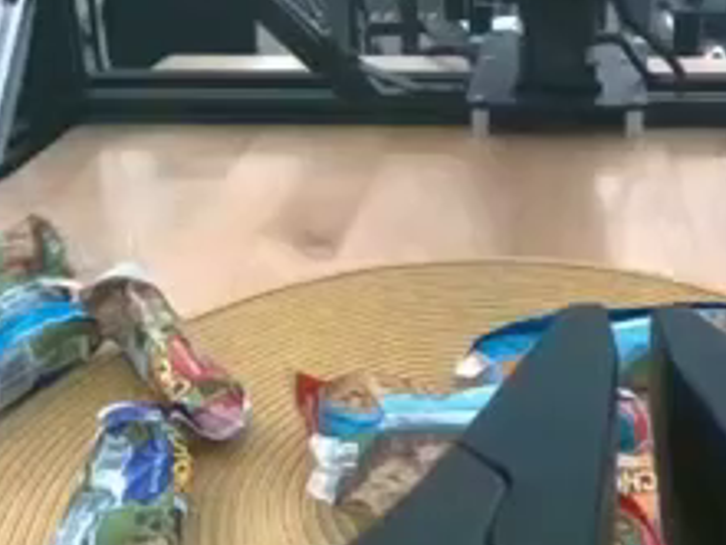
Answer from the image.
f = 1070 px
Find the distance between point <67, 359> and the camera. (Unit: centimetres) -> around 46.1 centimeters
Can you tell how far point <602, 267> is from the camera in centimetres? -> around 52.1 centimeters
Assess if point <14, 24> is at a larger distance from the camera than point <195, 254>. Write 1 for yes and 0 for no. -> 1
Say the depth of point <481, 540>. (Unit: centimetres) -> around 6.2 centimeters
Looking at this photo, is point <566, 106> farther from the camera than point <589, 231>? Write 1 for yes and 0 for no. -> 1
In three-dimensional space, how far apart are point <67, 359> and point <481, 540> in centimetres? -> around 41.9 centimeters
